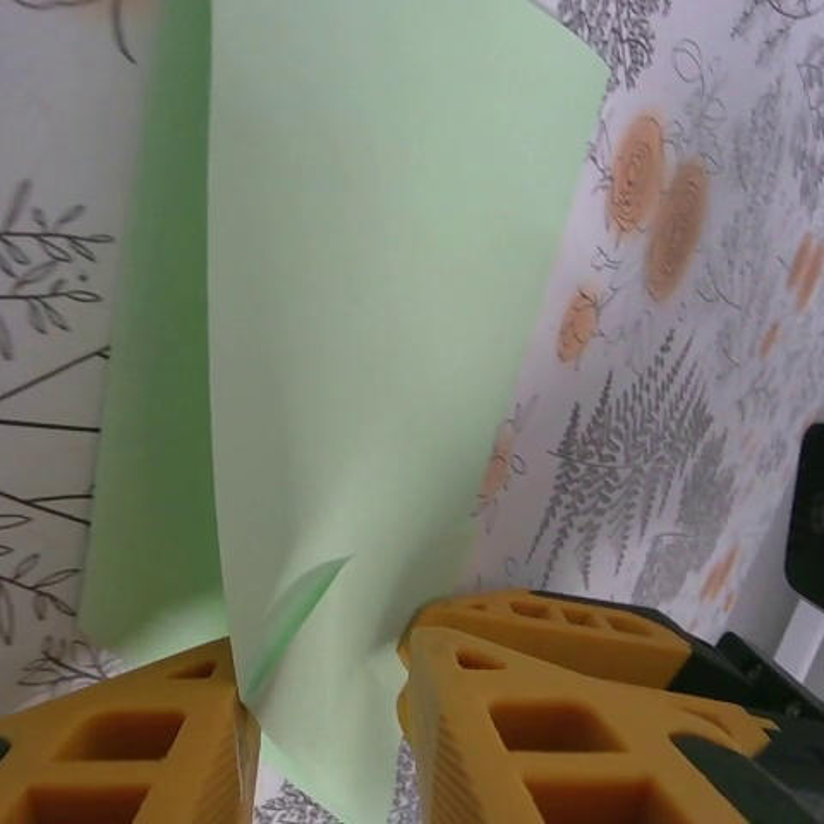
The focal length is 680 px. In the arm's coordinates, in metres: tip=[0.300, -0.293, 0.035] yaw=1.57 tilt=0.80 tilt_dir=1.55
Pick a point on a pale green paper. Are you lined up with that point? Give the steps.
Pale green paper: pixel (395, 141)
Where the gripper would land, going straight down: (253, 603)
Gap right in the image ≈ 0.037 m
Gap up in the image ≈ 0.064 m
Image right, in the arm's axes = (cos(yaw), sin(yaw)) = (cos(1.57), sin(1.57)) = (0.001, 1.000)
Image up, in the arm's axes = (-sin(yaw), cos(yaw)) = (-1.000, 0.001)
Move = gap right × image right + gap up × image up = 0.037 × (0.001, 1.000) + 0.064 × (-1.000, 0.001) = (-0.064, 0.037) m
Target = tip + move = (0.300, -0.293) + (-0.064, 0.037) = (0.236, -0.256) m
Distance to move = √((-0.064)² + 0.037²) = 0.074 m
Lined up (within 0.02 m)? 0.074 ≥ 0.02, so no
